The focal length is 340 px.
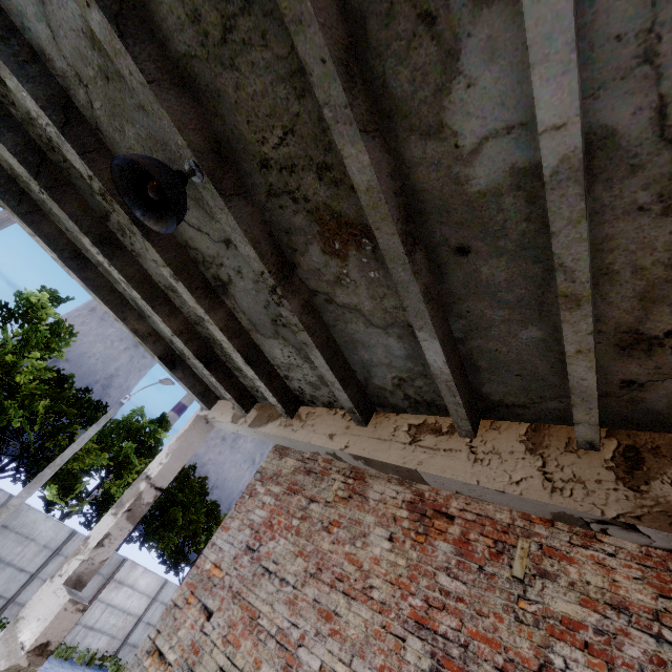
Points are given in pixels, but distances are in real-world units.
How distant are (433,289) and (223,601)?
4.41m

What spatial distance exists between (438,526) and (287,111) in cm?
410

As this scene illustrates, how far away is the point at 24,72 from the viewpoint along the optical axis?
2705 millimetres

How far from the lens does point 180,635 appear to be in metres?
3.99

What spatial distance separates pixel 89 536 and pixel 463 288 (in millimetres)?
6104

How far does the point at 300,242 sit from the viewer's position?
2977 millimetres

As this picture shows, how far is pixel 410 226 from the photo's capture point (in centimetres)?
236

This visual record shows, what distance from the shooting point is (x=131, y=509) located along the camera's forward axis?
16.6 ft

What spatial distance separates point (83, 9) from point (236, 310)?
2662 mm

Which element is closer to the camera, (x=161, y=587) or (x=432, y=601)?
(x=432, y=601)

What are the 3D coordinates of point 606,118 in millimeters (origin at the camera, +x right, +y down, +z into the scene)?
(1340, -1080, 1665)

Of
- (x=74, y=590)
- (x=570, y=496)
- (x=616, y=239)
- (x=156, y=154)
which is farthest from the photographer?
(x=74, y=590)

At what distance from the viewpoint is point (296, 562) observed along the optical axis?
4.04m

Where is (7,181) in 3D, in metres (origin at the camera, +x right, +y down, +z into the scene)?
(-3.99, -1.89, 4.09)

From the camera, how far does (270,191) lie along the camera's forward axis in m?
2.75

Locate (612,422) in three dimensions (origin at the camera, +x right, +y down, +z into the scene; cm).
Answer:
(240, 75, 292)

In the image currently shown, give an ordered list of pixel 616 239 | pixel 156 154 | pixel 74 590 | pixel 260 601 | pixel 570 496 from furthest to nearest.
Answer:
pixel 74 590, pixel 260 601, pixel 156 154, pixel 570 496, pixel 616 239

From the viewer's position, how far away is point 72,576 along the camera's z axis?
177 inches

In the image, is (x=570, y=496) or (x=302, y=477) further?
(x=302, y=477)

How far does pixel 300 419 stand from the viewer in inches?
189

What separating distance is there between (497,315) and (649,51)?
1.62m

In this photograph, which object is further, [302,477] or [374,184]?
[302,477]

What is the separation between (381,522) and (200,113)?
14.4 feet
